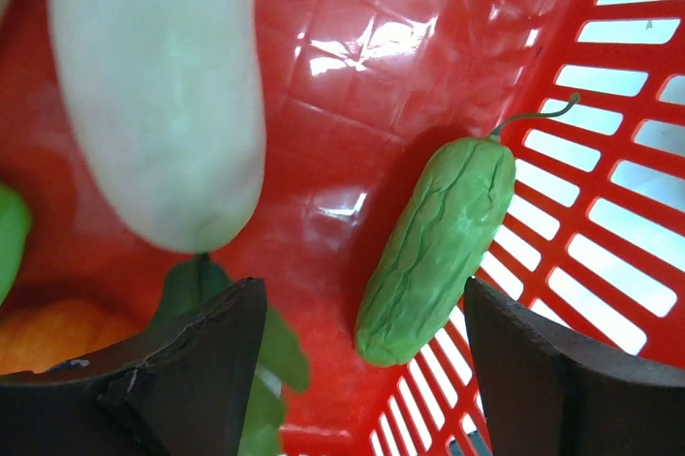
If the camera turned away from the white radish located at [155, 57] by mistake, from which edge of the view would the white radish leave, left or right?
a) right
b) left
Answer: b)
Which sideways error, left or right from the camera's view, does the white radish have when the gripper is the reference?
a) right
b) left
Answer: b)
